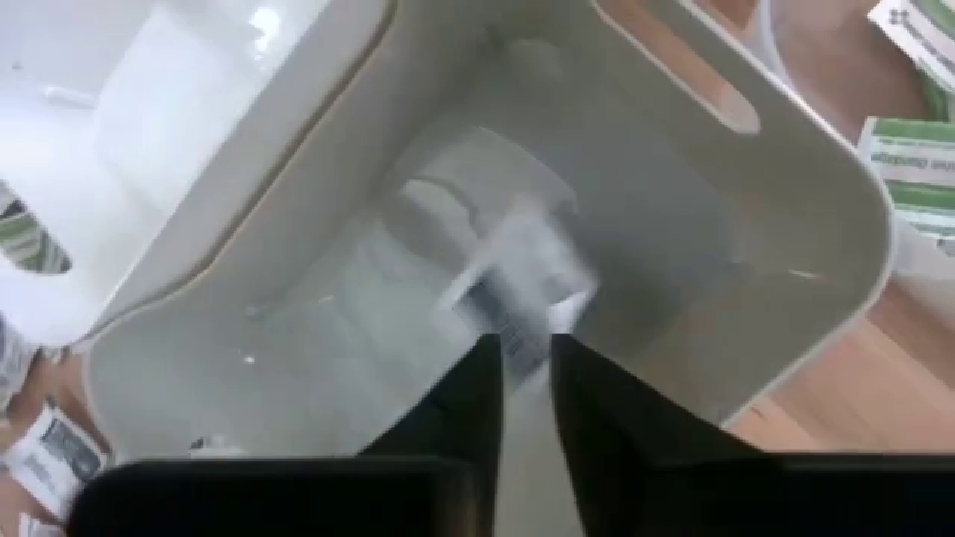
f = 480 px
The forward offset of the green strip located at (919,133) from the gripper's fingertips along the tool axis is 62 millimetres.
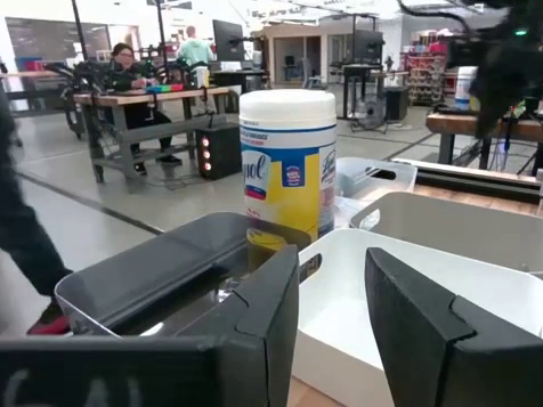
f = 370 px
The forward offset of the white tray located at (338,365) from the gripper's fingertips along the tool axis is 112 millimetres.
